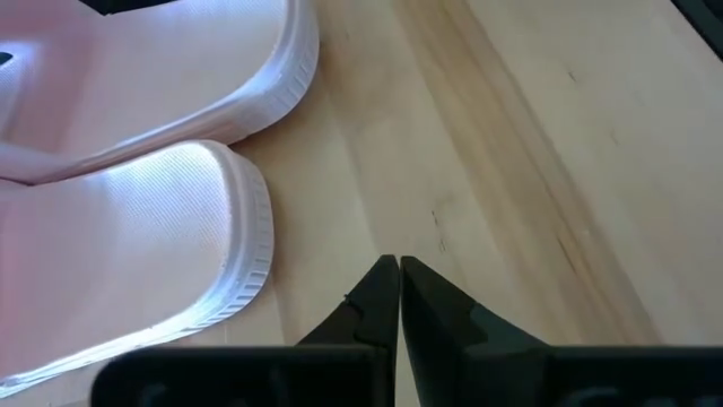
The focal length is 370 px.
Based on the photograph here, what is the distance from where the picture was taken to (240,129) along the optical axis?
155mm

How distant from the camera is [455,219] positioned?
0.442ft

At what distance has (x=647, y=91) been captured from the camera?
0.129 metres

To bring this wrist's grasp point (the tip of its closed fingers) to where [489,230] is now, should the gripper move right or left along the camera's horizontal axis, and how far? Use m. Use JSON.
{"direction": "right", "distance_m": 0.034}

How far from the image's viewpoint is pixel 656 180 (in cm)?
12.0

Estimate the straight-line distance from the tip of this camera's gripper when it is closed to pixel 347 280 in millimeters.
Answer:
36

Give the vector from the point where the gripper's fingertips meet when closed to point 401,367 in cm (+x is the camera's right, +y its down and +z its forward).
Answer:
(0.3, 3.6, 1.6)

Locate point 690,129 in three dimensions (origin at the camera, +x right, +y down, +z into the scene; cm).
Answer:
(11.0, -2.6, 12.2)

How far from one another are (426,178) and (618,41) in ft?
0.293

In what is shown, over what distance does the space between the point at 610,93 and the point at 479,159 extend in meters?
0.052

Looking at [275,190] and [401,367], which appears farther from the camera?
[275,190]

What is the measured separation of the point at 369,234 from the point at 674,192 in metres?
0.103

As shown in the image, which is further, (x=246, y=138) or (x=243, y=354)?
(x=246, y=138)

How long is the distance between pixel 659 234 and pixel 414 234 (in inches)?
3.09

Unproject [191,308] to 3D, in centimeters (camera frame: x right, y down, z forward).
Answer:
(-6.1, 3.5, 12.7)

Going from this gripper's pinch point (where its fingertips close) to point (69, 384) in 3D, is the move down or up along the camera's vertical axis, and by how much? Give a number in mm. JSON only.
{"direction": "down", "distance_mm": 59}

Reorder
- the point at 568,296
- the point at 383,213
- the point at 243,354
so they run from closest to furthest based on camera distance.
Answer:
1. the point at 243,354
2. the point at 568,296
3. the point at 383,213

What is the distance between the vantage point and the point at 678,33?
132mm

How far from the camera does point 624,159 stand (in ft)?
0.409

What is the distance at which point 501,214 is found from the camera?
131 mm

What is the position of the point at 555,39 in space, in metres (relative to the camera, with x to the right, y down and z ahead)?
(0.076, -0.067, 0.145)

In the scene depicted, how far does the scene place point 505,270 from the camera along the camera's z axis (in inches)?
4.91

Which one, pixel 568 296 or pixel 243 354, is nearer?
pixel 243 354

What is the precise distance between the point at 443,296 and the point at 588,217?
0.250 ft

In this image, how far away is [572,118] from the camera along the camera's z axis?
134mm

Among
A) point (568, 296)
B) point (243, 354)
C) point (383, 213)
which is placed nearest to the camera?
point (243, 354)

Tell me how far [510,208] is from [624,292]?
4.3 cm
